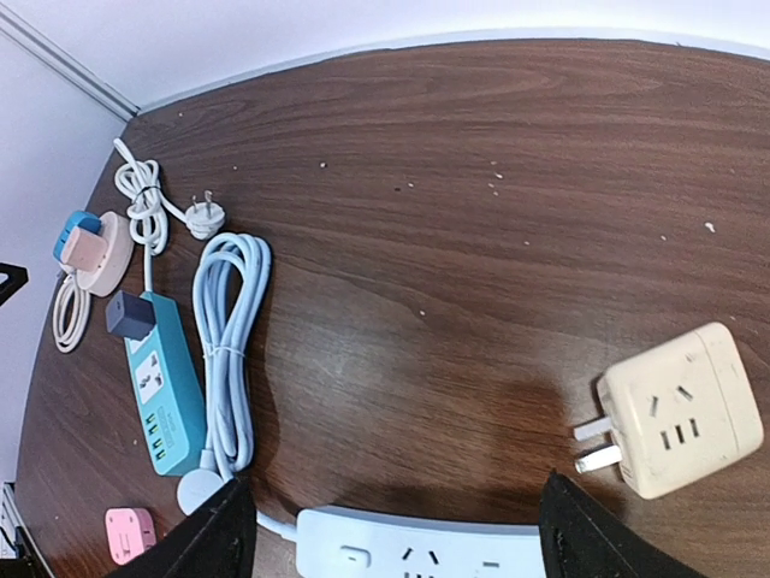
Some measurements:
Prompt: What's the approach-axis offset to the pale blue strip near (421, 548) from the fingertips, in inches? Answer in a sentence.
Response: Along the gripper's pointing direction, the pale blue strip near (421, 548) lies ahead of the fingertips by 1.7 inches.

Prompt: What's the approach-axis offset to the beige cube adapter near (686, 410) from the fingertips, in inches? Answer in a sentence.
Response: Along the gripper's pointing direction, the beige cube adapter near (686, 410) lies ahead of the fingertips by 1.2 inches.

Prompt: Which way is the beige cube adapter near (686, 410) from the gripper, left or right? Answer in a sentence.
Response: Horizontally, the beige cube adapter near (686, 410) is offset from the gripper to the right.

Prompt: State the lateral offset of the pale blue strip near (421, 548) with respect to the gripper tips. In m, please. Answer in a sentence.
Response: The lateral move that lines the hand up with the pale blue strip near (421, 548) is 0.013 metres to the right.

